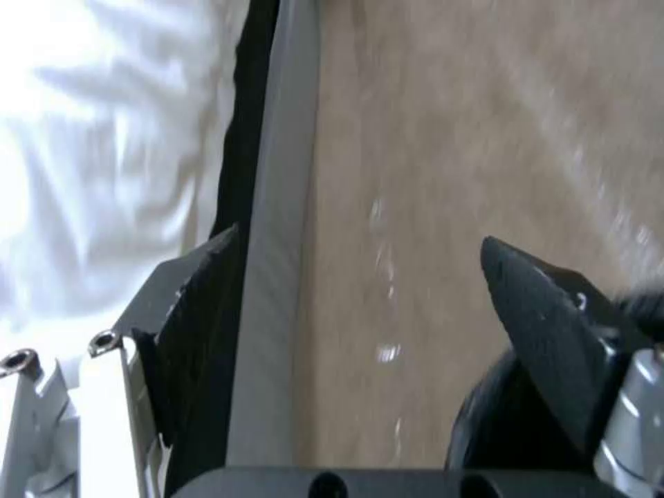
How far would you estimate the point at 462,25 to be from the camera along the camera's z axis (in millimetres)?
822

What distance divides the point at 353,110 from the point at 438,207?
1.186 feet

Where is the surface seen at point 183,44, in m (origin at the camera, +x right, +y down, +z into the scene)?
(-0.200, -0.207, 0.455)

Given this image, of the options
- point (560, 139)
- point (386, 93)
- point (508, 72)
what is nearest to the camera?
point (560, 139)

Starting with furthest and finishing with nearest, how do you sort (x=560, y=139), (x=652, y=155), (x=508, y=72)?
(x=508, y=72) → (x=560, y=139) → (x=652, y=155)

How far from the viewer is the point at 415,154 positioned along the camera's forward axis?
2.411ft

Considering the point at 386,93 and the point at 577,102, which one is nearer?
the point at 577,102

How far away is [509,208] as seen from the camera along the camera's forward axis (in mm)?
580

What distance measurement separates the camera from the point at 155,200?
1.307 feet

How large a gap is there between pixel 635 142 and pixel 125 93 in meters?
0.723

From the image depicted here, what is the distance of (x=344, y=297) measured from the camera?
680 millimetres

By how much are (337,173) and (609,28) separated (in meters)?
0.572

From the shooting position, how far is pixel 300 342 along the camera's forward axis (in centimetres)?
68.8

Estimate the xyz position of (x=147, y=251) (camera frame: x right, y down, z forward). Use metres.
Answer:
(-0.210, 0.004, 0.385)

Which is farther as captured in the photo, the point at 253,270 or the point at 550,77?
the point at 550,77

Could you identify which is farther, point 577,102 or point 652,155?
point 577,102

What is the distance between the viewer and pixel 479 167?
2.103ft

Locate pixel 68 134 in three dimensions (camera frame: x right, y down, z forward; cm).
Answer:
(-26.0, -8.4, 33.0)

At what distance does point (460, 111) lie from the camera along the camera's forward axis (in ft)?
2.354

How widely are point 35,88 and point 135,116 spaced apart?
8.9cm

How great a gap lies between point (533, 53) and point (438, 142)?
23.0 cm

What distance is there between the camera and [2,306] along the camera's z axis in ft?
0.676

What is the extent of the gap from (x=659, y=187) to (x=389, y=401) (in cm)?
46.2
